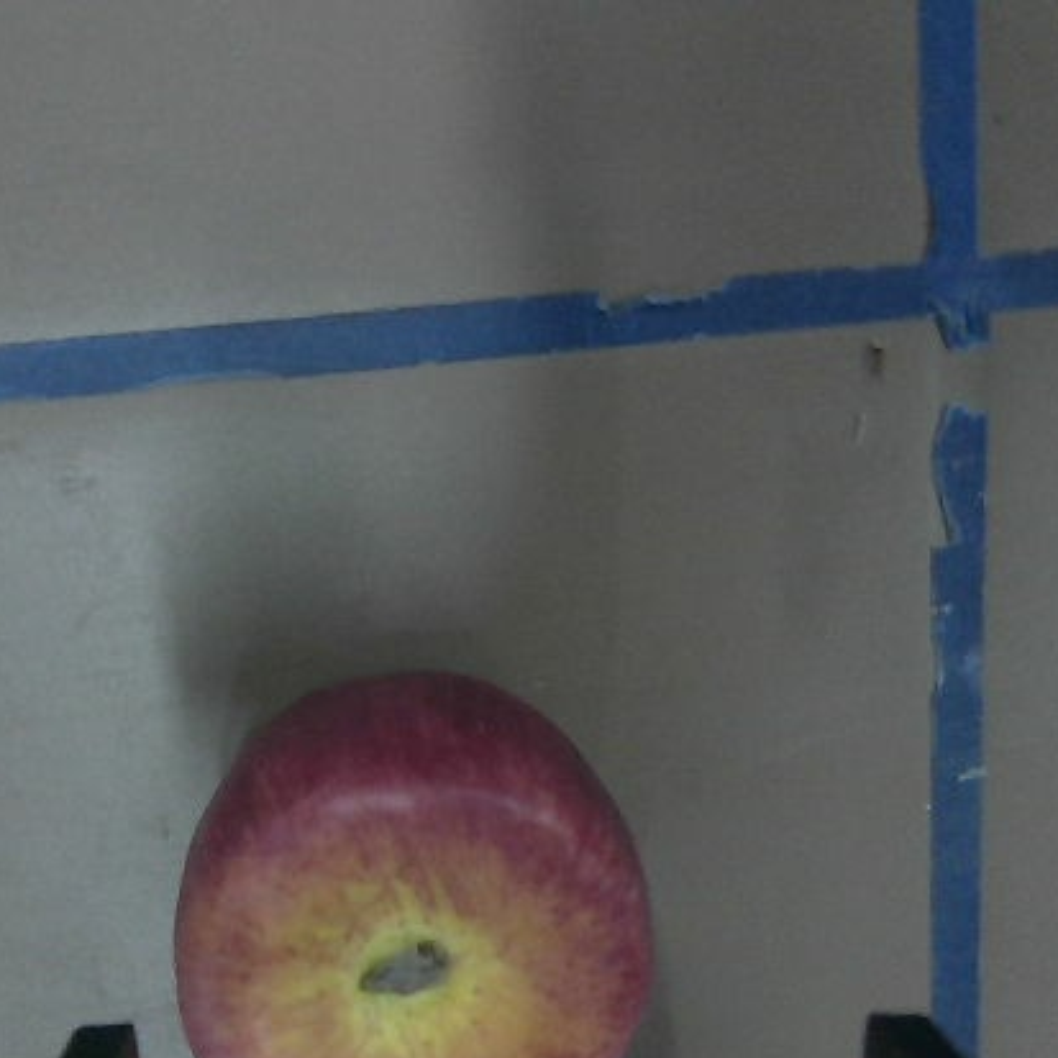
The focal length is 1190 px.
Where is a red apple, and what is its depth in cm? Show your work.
Position in the image: (413, 941)
Edges: (178, 931), (649, 931)
Size in pixels = 649 - 178 = 471 px
True size ≈ 6.8 cm
Depth = focal length * true size / size in pixels = 1190 * 6.8 / 471 = 17.2 cm
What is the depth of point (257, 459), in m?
0.208
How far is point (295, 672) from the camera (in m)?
0.217
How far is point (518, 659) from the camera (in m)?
0.218
